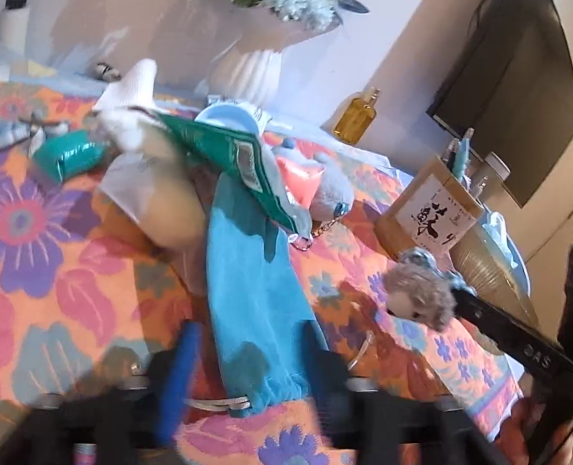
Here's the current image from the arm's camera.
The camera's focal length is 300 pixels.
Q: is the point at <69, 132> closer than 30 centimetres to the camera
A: Yes.
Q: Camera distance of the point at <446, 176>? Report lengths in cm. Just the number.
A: 28.4
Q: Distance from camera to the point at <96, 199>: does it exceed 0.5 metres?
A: No.
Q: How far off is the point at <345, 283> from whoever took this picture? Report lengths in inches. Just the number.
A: 10.4
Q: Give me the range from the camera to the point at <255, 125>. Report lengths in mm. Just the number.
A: 276
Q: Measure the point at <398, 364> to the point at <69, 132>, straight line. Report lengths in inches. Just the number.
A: 13.2
